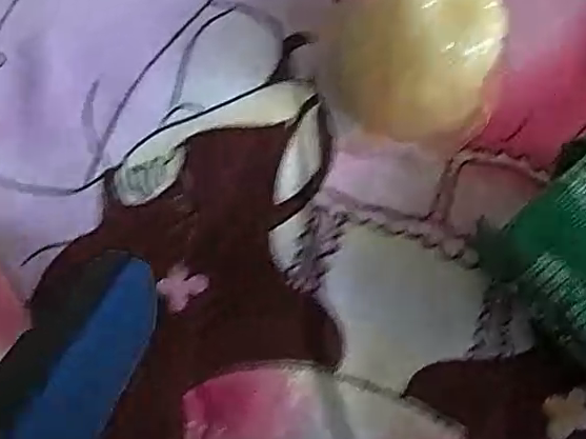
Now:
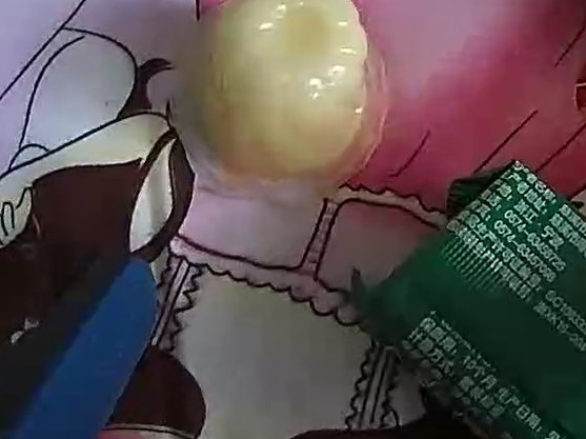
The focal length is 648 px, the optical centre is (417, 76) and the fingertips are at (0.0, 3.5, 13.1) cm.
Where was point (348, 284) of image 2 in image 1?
[472, 230]
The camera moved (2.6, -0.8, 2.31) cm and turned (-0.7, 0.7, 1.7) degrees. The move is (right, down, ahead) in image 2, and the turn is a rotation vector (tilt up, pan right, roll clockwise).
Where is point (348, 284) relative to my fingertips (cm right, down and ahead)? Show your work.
Same point in image 1: (472, 230)
Lens distortion: small
With the camera's turn undone = (472, 230) rotated by (0.7, -0.7, -1.7) degrees = (468, 220)
Shift in x = 468 - 348 = 120 px
Pixels from centre = 468 - 417 = 51 px
Depth = (focal length · move right - pixels from centre · move ahead) / shift = (648 · 2.6 - 51 · 2.31) / 120 = (1684.8 - 117.81) / 120 = 1566.99 / 120 = 13.1 cm
Right of the camera = (x - centre x) · depth / focal length = (348 - 417) · 13.1 / 648 = -1.4 cm
Down from the camera = (y - centre y) · depth / focal length = (284 - 76) · 13.1 / 648 = 4.2 cm
From the fingertips = (right, down, depth) - fingertips = (-1.4, 4.2, 13.1) - (0.0, 3.5, 13.1) = (-1.4, 0.7, 0.0) cm
Is that point where the fingertips would close? yes
